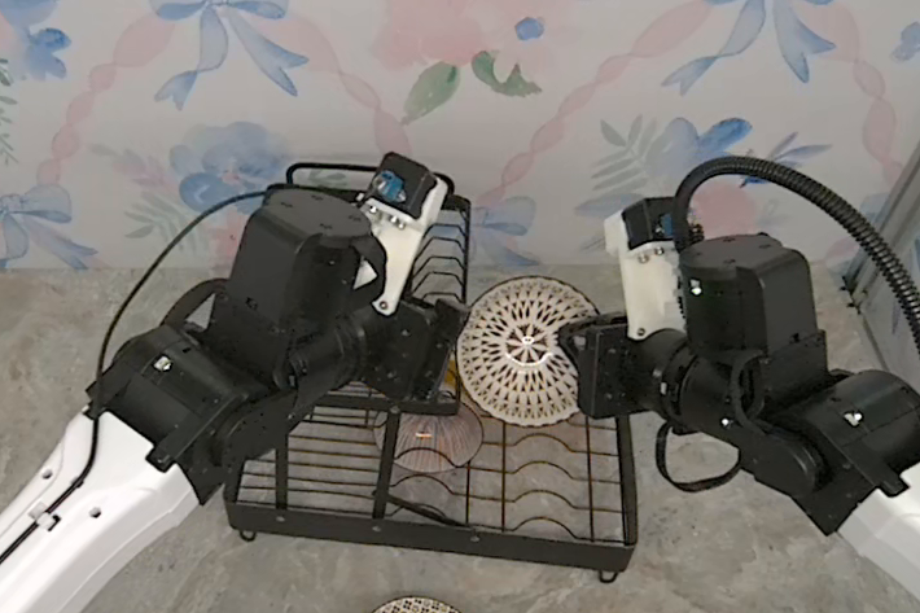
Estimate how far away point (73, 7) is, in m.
0.990
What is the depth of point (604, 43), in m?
1.021
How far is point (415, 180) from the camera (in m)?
0.579
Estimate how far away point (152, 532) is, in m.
0.480
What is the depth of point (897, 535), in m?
0.486
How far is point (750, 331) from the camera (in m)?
0.544
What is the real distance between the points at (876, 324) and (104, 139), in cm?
99.0
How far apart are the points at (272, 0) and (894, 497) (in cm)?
75.2
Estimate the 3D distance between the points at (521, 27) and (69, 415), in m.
0.648
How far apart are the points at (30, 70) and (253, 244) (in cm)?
66.8
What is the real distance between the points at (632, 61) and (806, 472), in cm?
66.3
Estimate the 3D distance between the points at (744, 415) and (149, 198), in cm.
81.7
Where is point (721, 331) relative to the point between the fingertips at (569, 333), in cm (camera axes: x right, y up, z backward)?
4.2, -0.8, 19.9
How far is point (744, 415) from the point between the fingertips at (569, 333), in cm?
22.9
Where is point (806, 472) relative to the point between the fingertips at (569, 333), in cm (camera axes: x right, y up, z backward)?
6.7, -8.5, 24.9
